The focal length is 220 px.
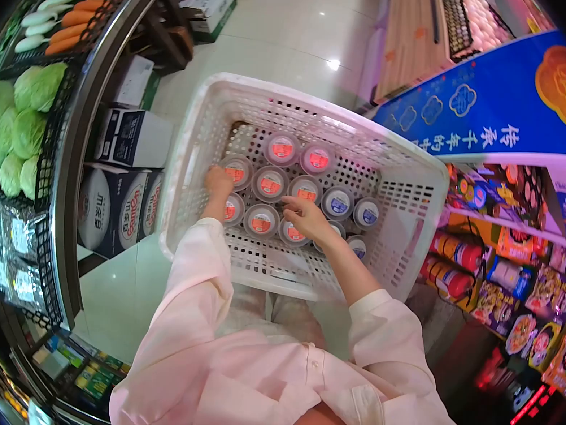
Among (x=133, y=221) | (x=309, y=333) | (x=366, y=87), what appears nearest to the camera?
(x=309, y=333)

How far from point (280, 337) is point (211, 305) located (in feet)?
0.830

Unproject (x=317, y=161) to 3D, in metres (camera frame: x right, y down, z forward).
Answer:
(0.091, -0.135, 0.576)

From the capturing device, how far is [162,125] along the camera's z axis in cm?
95.9

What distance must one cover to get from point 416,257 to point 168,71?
1.430 meters

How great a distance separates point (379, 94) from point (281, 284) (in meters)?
0.893

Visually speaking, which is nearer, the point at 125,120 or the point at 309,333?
the point at 309,333

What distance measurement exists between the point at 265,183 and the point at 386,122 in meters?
0.563

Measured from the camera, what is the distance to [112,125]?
2.302 feet

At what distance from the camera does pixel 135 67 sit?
0.714 metres

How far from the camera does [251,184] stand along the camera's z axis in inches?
23.39

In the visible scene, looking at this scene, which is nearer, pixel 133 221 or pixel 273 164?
pixel 273 164

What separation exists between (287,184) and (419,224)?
36.0cm

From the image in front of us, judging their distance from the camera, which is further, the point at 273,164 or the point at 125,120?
the point at 125,120

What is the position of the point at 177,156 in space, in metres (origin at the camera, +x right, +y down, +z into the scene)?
(-0.187, -0.101, 0.353)

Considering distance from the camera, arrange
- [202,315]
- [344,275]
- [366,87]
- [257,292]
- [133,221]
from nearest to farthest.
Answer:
[202,315]
[344,275]
[257,292]
[133,221]
[366,87]

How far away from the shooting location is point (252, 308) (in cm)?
62.4

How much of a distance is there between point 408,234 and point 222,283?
459 millimetres

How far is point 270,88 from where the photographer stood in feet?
1.136

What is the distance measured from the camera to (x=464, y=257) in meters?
0.795

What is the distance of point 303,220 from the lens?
1.358 feet

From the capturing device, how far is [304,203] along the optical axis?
1.443ft

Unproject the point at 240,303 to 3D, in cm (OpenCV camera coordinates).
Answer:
(-12.9, 27.3, 61.9)
